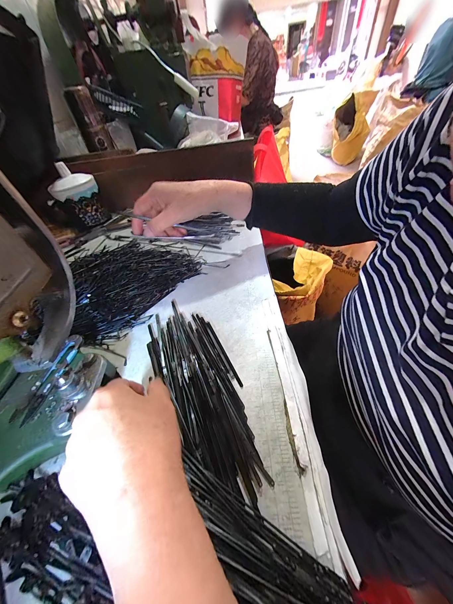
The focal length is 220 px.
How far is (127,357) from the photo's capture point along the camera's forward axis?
279mm

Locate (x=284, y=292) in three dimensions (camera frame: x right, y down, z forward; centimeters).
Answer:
(17.5, -2.7, 65.4)

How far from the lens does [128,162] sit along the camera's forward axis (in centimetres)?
51.2

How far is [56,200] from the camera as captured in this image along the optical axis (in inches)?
17.86

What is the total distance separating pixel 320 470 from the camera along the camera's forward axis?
18.3 cm

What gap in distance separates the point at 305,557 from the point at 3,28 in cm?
82.5

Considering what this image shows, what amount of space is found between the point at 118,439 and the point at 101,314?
8.79 inches

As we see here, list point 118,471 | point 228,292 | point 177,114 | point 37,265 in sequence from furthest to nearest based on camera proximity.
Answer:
1. point 177,114
2. point 228,292
3. point 37,265
4. point 118,471

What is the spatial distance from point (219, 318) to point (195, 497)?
0.187 m

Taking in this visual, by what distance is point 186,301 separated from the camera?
0.335 meters

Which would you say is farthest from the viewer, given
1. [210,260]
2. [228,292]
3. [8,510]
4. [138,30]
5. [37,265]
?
[138,30]

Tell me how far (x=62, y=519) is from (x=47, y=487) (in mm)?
31

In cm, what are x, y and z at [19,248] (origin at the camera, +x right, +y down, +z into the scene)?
(-13.3, -3.5, 13.9)

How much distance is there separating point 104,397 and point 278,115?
2219 mm

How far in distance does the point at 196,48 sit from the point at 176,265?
1.067 meters

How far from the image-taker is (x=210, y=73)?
88.8 cm

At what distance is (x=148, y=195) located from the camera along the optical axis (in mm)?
300

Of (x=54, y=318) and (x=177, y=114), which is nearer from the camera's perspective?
(x=54, y=318)

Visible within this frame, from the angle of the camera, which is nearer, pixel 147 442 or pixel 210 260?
pixel 147 442

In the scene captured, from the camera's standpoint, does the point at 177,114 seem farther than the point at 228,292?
Yes

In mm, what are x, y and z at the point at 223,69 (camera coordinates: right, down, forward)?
(-14, -949, 887)

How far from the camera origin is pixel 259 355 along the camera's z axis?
0.261m

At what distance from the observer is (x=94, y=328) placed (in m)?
0.307
